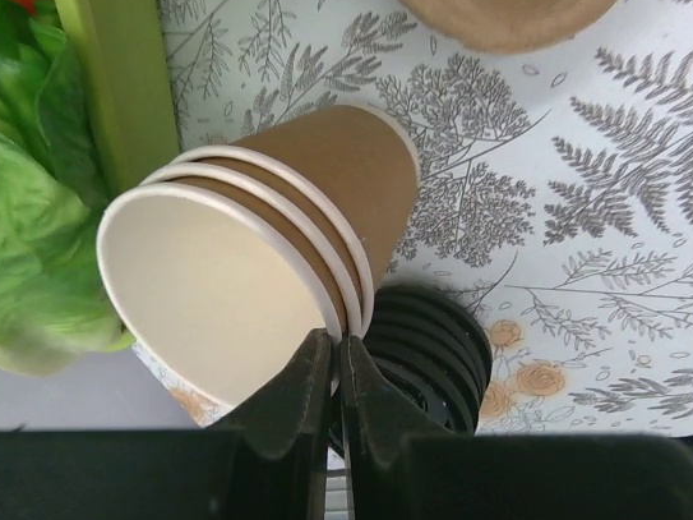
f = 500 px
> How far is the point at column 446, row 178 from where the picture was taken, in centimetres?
around 24.9 cm
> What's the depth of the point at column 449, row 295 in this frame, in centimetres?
around 28.5 cm
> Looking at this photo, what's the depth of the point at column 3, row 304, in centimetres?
around 17.8 cm
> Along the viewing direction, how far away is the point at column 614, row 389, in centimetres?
around 28.4 cm
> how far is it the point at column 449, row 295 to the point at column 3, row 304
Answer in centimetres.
around 21.3 cm
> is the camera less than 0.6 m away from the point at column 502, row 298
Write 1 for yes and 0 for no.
1
